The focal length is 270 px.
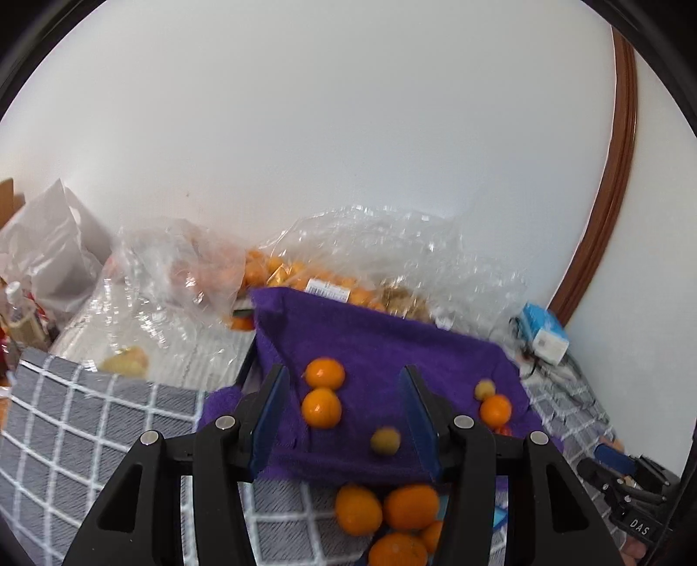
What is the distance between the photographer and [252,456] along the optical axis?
6.5cm

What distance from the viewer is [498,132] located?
13.55 inches

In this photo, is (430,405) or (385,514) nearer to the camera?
(430,405)

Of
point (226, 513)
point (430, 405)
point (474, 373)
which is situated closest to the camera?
point (226, 513)

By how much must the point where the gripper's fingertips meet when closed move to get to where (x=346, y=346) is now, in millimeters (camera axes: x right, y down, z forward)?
(3, 17, 176)

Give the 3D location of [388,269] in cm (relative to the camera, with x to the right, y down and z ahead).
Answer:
(6.7, -4.8, 40.3)

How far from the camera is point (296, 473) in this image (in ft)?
0.496

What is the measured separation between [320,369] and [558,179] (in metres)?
0.606

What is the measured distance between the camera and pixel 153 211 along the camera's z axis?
13.66 inches

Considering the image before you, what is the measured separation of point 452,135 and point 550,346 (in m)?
0.436

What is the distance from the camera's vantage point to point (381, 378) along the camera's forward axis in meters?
0.278

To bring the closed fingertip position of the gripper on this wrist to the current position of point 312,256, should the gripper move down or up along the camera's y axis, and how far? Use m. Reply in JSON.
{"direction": "up", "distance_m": 0.096}

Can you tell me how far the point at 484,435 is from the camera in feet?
0.216

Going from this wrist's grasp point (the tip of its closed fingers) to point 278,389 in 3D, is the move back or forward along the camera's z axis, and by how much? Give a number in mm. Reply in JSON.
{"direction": "back", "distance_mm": 33}

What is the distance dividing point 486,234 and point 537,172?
0.185 m

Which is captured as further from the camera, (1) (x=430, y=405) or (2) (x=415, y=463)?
(2) (x=415, y=463)

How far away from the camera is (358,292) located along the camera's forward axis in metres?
0.362

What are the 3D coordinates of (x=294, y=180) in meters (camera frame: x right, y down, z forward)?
(-0.074, -0.179, 0.366)

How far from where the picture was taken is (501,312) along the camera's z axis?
17.58 inches

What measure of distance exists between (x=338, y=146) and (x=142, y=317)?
33.7 cm

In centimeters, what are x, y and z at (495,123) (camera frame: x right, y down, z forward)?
(26.2, -31.0, 33.5)

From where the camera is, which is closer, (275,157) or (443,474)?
(443,474)

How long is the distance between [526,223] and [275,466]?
587 mm

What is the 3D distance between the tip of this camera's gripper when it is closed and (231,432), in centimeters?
7.0

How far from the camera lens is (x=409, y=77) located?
291mm

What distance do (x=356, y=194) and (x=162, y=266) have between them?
0.292 m

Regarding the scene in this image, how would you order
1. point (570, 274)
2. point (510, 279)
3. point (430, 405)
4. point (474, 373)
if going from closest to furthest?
point (430, 405), point (474, 373), point (510, 279), point (570, 274)
